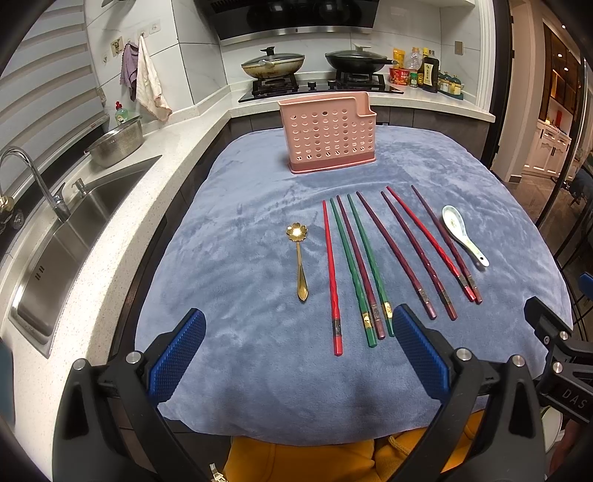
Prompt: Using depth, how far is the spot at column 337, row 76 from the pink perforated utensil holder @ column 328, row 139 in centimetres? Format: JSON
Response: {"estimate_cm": 96.2}

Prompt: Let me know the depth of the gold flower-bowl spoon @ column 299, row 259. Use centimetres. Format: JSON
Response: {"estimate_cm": 29.6}

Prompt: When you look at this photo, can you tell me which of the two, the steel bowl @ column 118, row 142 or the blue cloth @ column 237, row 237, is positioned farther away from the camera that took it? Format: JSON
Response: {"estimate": "steel bowl"}

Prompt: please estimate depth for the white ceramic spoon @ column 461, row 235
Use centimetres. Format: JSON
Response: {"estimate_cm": 27.7}

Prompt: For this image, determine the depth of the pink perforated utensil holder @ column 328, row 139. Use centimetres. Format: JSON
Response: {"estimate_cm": 40.4}

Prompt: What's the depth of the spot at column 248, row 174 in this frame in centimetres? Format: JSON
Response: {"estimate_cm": 47.5}

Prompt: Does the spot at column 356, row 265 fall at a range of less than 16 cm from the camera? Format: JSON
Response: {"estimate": false}

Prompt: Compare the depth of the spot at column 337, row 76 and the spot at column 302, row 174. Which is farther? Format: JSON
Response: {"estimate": "spot at column 337, row 76"}

